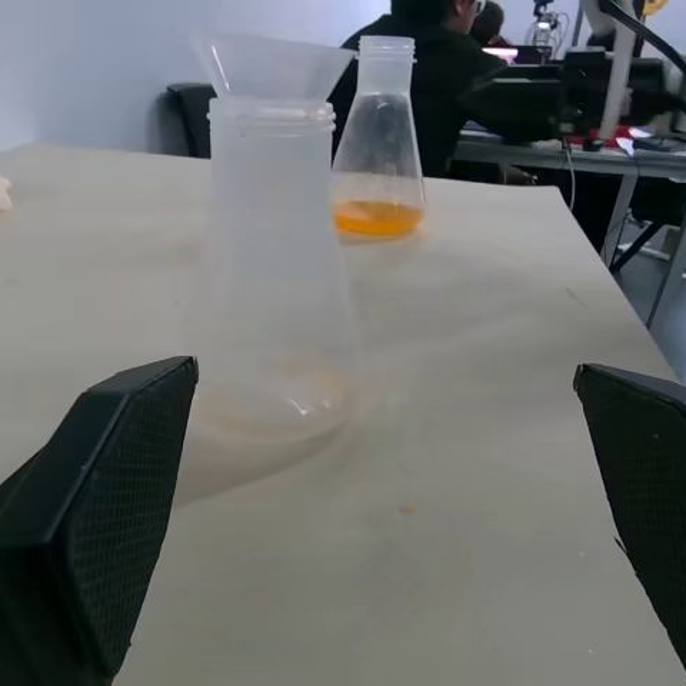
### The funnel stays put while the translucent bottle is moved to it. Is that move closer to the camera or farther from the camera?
closer

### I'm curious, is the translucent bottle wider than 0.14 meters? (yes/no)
No

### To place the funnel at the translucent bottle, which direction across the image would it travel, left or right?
right

